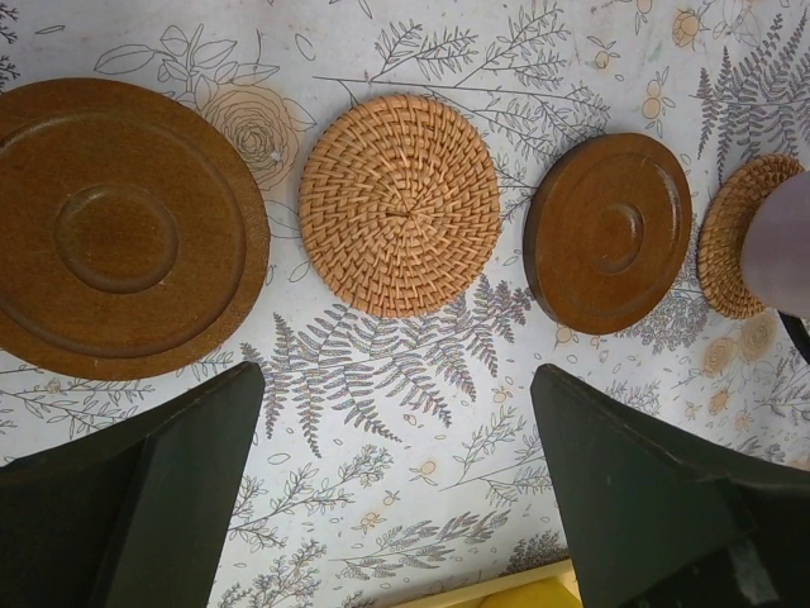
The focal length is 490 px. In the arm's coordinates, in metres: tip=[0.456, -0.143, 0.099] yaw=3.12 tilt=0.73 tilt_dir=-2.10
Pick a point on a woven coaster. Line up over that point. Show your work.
Woven coaster: pixel (398, 193)
Spot straight below the gripper: (323, 307)
Error right in the picture ≈ 0.033 m
Error up in the picture ≈ 0.051 m
Picture right, in the arm's axes = (cos(yaw), sin(yaw)) = (cos(3.12), sin(3.12)) = (-1.000, 0.022)
Picture up, in the arm's axes = (-sin(yaw), cos(yaw)) = (-0.022, -1.000)
Move = error right × picture right + error up × picture up = 0.033 × (-1.000, 0.022) + 0.051 × (-0.022, -1.000) = (-0.034, -0.050) m
Goal = tip + move = (0.456, -0.143) + (-0.034, -0.050) = (0.422, -0.193) m
Length of the move = √((-0.034)² + (-0.050)²) = 0.060 m
Lined up already (within 0.02 m)? 0.060 ≥ 0.02, so no
